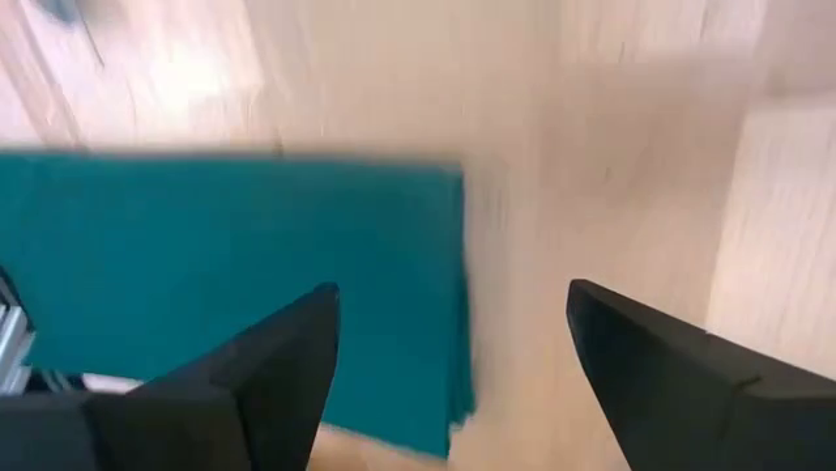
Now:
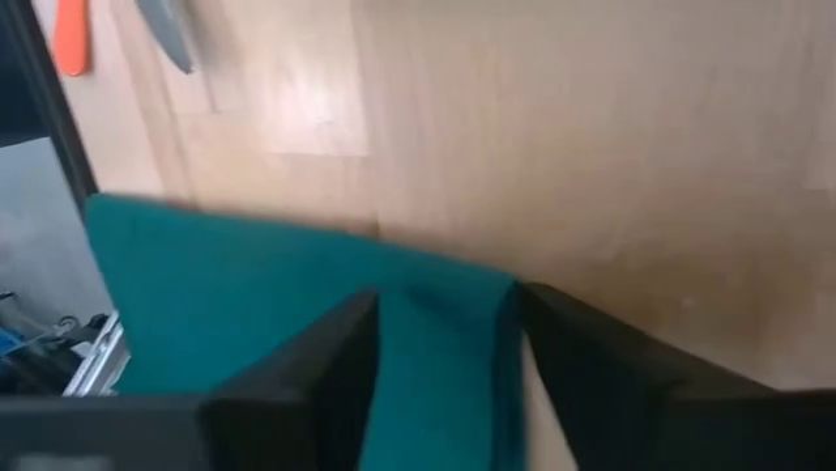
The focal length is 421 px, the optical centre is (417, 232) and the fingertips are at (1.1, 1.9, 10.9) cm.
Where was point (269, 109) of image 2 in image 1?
[160, 58]
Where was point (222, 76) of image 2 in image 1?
[103, 30]
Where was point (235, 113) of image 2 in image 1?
[122, 62]
